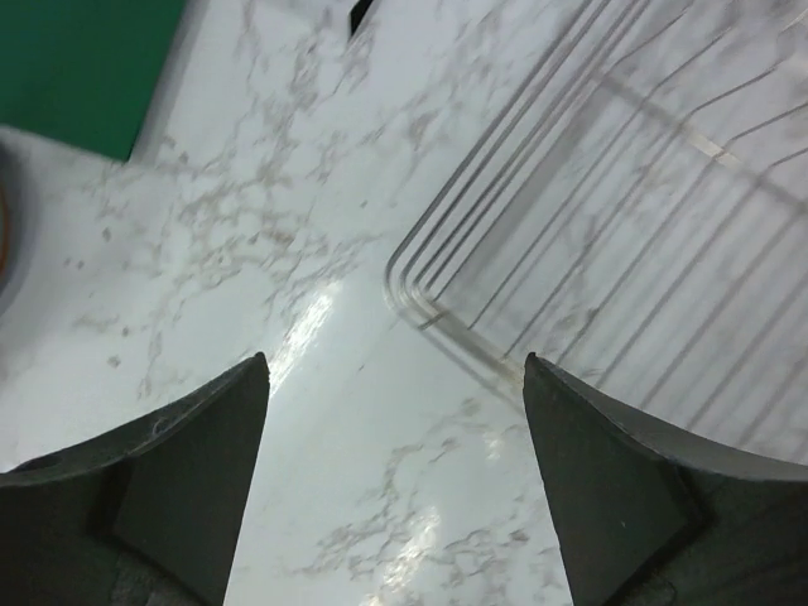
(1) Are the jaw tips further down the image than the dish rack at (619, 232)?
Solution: Yes
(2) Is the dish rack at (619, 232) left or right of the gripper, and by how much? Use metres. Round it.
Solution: Right 0.16 m
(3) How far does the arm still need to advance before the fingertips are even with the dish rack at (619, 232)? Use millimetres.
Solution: 184 mm
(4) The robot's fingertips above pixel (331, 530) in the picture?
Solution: Yes
